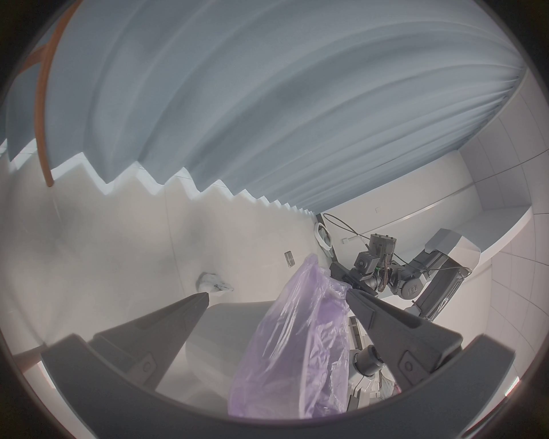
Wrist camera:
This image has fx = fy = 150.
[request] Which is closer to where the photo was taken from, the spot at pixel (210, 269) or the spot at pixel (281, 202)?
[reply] the spot at pixel (210, 269)
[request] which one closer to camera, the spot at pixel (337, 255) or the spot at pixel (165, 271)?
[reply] the spot at pixel (165, 271)
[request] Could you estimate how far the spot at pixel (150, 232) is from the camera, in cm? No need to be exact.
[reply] about 39 cm
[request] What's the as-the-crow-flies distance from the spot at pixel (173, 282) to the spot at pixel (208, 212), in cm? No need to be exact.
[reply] about 33 cm
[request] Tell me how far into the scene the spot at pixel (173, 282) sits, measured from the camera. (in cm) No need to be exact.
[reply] about 39 cm
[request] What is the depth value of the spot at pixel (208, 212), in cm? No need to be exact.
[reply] about 63 cm
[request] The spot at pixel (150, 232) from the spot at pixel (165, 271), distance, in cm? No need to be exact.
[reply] about 13 cm
